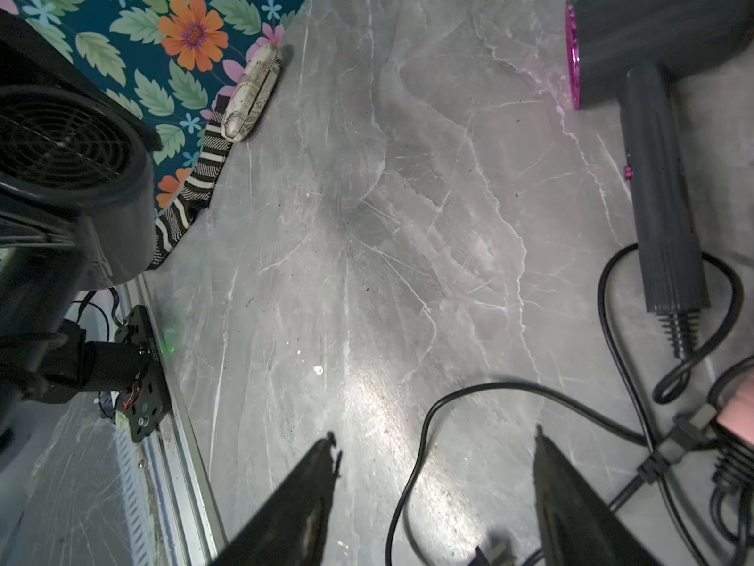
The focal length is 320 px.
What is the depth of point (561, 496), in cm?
7.3
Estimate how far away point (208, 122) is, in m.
0.615
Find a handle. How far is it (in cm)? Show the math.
Position in the image: (667, 238)
Opposite edges: (638, 64), (679, 312)
Apparent size = √((679 - 638)² + (312 - 64)²) = 251 px
Physical size ≈ 15.9 cm
Distance from the camera = focal length · physical size / apparent size = 320 · 15.9 / 251 = 20.3 cm
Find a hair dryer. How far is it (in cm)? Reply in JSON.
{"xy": [639, 44], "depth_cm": 21.1}
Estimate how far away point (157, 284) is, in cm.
53.6
